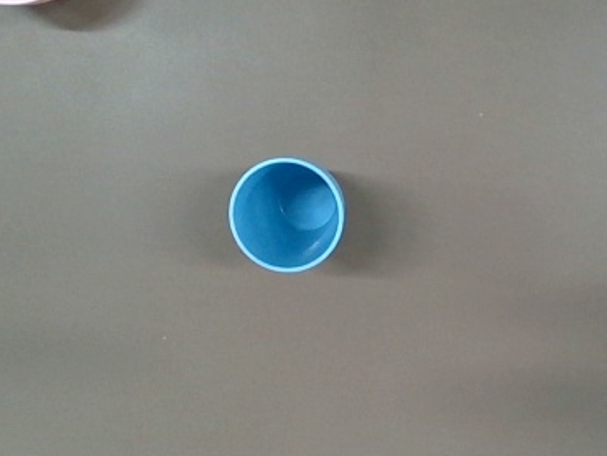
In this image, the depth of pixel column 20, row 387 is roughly 61.3 centimetres.
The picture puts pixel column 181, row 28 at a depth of 54.4 centimetres.
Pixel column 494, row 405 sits 55.1 centimetres from the camera.
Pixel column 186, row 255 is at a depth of 57.2 centimetres.
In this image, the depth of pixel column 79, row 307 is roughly 59.3 centimetres.
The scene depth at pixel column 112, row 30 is 55.3 centimetres.
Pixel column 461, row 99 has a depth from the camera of 51.8 centimetres.
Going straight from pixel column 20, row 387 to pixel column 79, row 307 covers 10.0 centimetres.
